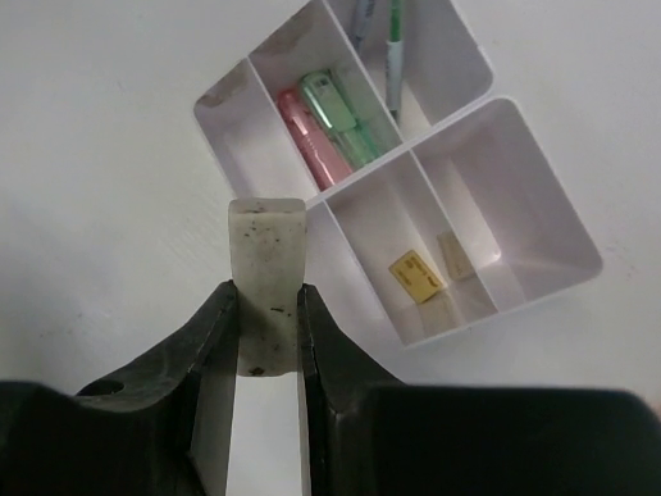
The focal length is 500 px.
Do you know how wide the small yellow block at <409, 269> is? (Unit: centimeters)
~2.2cm
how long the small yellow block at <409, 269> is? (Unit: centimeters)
~3.3cm
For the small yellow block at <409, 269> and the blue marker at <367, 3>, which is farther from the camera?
the small yellow block
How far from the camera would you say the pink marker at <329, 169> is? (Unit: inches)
~14.0in
